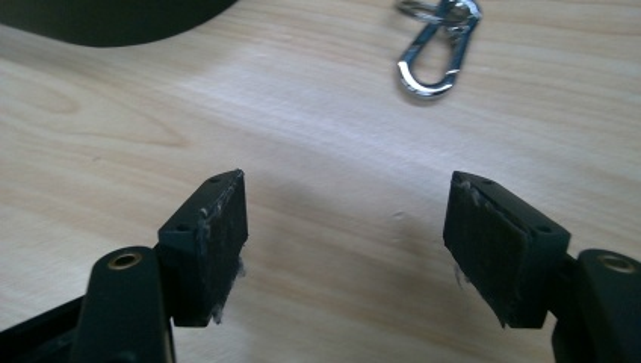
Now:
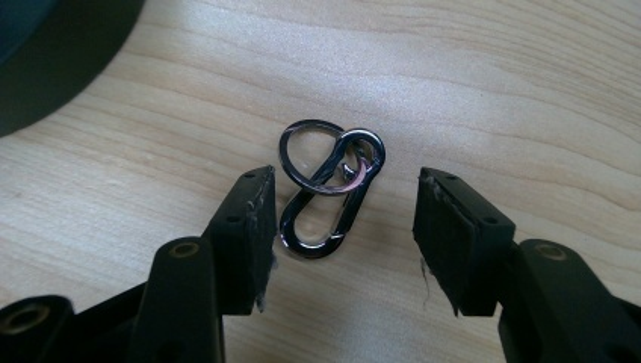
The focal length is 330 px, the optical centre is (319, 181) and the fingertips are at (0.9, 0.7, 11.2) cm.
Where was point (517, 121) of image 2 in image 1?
out of view
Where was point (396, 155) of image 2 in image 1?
[493, 15]
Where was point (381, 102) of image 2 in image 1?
out of view
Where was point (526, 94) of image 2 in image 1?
out of view
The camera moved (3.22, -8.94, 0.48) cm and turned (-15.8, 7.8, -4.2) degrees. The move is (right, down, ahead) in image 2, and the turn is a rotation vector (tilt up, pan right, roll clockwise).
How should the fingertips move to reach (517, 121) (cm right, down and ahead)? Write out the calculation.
Match in image 1: out of view, so can't triangulate
Depth by eye ≈ 12.6 cm
Right of the camera = (x - centre x) · depth / focal length = (517 - 319) · 12.6 / 330 = 7.6 cm
Down from the camera = (y - centre y) · depth / focal length = (121 - 181) · 12.6 / 330 = -2.3 cm
Offset = (right, down, depth) - fingertips = (7.6, -2.3, 12.6) - (0.9, 0.7, 11.2) = (6.7, -3.0, 1.4) cm
Between the fingers? no
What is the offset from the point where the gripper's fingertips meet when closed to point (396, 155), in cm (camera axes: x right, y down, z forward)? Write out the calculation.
Match in image 1: (493, 15)
Lens distortion: small
With the camera's turn undone = (493, 15) rotated by (15.8, -7.8, 4.2) degrees = (482, -88)
Shift in y = -88 - 155 = -243 px
Pixels from centre = -88 - 181 = -269 px
Depth = (focal length · move down - pixels from centre · move ahead) / shift = (330 · (-8.94) - (-269) · 0.48) / (-243) = (-2950.2 - (-129.12)) / (-243) = -2821.08 / (-243) = 11.6 cm
Right of the camera = (x - centre x) · depth / focal length = (396 - 319) · 11.6 / 330 = 2.7 cm
Down from the camera = (y - centre y) · depth / focal length = (155 - 181) · 11.6 / 330 = -0.9 cm
Offset = (right, down, depth) - fingertips = (2.7, -0.9, 11.6) - (0.9, 0.7, 11.2) = (1.8, -1.6, 0.4) cm
Between the fingers? maybe
